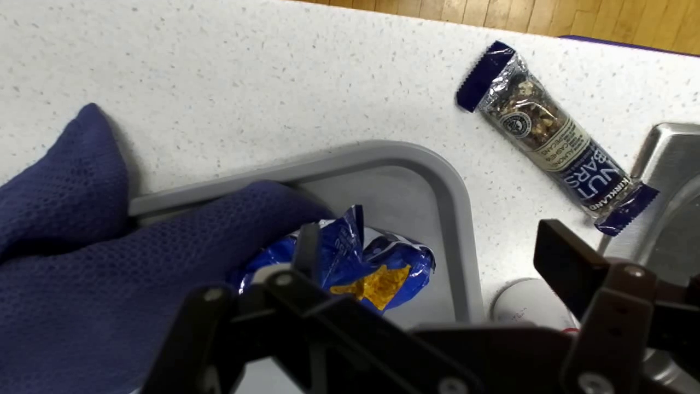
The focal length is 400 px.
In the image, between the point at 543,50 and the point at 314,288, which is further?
the point at 543,50

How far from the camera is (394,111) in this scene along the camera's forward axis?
0.883 ft

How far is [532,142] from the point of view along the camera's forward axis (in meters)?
0.263

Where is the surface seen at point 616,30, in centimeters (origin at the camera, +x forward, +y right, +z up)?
(105.6, 69.5, 42.7)

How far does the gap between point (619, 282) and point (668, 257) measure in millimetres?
286

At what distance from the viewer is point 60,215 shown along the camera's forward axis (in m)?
0.234

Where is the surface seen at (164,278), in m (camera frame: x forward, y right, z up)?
(0.229, -0.109, -0.049)

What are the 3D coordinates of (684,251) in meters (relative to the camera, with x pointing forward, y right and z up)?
(0.321, 0.265, -0.047)

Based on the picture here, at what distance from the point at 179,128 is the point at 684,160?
356 millimetres

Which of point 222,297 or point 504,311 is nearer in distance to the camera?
point 222,297

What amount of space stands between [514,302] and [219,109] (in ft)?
0.838

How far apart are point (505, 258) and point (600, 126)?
117 millimetres

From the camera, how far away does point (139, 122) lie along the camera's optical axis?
0.876 ft

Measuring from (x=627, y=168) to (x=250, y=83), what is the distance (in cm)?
27.2

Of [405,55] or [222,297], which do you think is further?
[405,55]

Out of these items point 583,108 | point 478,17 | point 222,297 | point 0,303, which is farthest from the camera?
point 478,17

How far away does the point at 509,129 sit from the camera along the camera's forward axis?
262mm

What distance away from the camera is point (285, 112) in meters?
0.267

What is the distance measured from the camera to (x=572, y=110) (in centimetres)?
27.3

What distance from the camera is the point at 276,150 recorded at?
27.7 cm

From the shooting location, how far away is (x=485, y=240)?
30.8 cm

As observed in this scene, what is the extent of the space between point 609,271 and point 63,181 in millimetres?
286

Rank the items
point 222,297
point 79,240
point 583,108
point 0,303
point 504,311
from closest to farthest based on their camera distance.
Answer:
point 222,297
point 0,303
point 79,240
point 583,108
point 504,311
